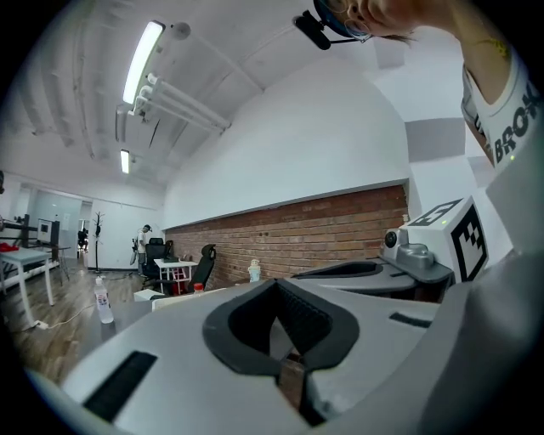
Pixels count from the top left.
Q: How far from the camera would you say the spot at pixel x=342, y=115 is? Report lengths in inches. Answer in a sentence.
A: The range from the camera to the spot at pixel x=342, y=115 is 29.0 inches.
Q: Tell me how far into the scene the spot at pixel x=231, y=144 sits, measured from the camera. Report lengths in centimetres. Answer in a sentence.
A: Relative to the camera, the spot at pixel x=231, y=144 sits at a depth of 152.2 centimetres.
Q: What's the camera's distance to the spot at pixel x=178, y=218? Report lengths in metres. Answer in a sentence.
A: The distance from the camera to the spot at pixel x=178, y=218 is 2.416 metres.
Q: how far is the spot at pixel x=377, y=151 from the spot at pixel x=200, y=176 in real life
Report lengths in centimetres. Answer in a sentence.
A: In the real scene, the spot at pixel x=200, y=176 and the spot at pixel x=377, y=151 are separated by 232.3 centimetres, point to point.
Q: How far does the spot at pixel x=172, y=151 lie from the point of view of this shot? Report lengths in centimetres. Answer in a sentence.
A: The camera sees the spot at pixel x=172, y=151 at a depth of 244.5 centimetres.
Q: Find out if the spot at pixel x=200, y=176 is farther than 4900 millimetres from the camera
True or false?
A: False
